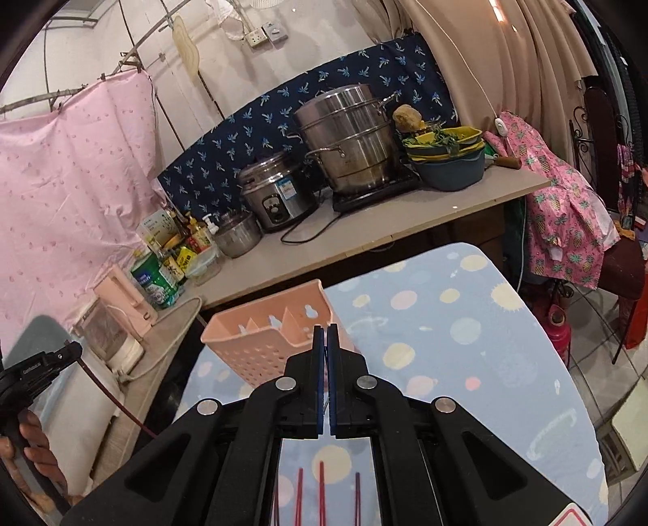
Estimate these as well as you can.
Of the surface at 442,381 and the surface at 538,266, the camera is farther from the surface at 538,266.
The surface at 348,215 appears at a camera distance of 29.8 inches.
distance from the surface at 508,274 to the surface at 348,215 is roughly 25.9 inches
Looking through the camera, the surface at 283,272 is about 25.0 inches away.
In this image, the depth of the surface at 508,274 is roughly 30.6 inches.
From the viewpoint of this photo, the surface at 439,438 is 2.1 inches away.
Measured point to point, the surface at 439,438 and the surface at 283,272 are 23.7 inches apart.
